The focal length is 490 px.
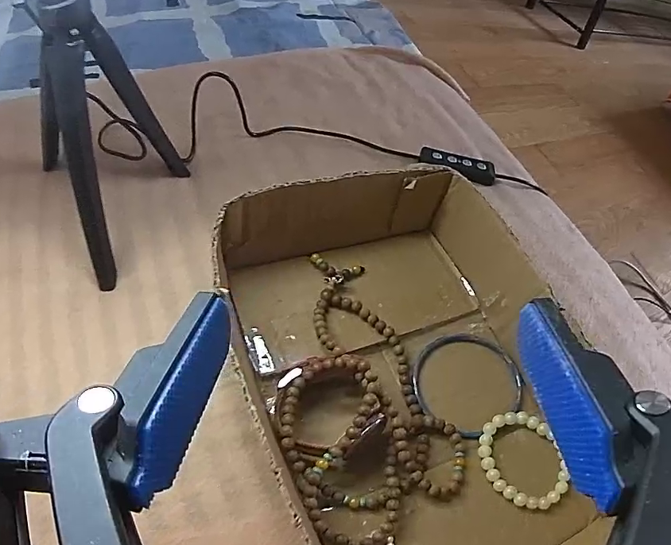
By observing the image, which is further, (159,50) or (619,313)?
(159,50)

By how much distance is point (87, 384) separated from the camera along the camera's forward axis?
0.26 meters

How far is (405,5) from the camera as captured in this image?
1405 millimetres

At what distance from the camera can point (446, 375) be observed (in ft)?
0.96

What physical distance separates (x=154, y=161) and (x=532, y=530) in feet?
1.23

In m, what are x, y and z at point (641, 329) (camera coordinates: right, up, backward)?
(0.246, -0.058, -0.344)

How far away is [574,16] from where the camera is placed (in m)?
1.62

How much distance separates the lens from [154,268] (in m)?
0.32

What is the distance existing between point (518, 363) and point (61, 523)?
291mm

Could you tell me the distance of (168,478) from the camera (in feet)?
0.26

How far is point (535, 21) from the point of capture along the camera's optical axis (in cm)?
152.6

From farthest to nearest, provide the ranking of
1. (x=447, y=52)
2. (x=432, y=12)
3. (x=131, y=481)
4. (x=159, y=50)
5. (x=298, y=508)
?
(x=432, y=12) > (x=447, y=52) > (x=159, y=50) > (x=298, y=508) > (x=131, y=481)

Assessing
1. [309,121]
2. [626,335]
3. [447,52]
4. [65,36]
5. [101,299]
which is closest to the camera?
[65,36]

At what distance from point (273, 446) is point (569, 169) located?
101.2 cm

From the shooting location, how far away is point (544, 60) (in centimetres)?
132.5

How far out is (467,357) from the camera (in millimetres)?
303

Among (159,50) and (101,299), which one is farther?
(159,50)

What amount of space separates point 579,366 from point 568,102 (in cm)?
133.0

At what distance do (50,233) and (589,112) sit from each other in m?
1.32

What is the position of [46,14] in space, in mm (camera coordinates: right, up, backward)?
(-162, 130, -205)

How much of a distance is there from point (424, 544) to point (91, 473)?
0.21 m

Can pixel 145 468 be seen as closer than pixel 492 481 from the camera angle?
Yes

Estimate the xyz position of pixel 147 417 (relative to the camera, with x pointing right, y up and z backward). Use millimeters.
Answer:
(-33, -26, -79)
